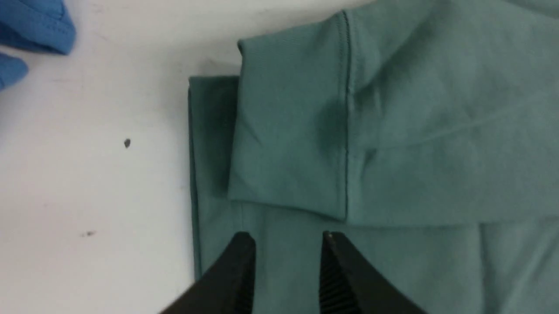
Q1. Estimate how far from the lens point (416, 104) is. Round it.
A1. ~8 inches

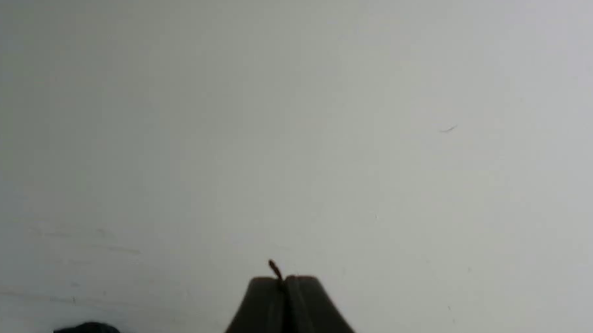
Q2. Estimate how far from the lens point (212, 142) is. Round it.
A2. ~36 inches

